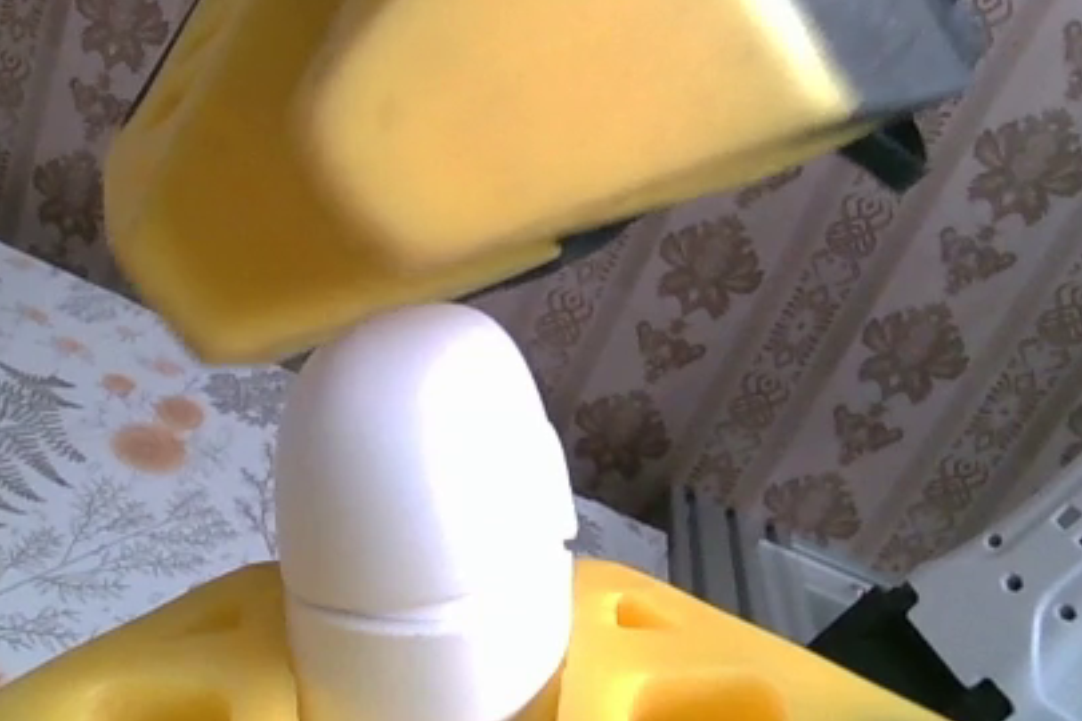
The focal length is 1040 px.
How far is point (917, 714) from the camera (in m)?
0.064
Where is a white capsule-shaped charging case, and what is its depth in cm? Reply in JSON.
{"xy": [426, 535], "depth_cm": 6.6}
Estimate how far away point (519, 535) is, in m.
0.068
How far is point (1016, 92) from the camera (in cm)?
60.6
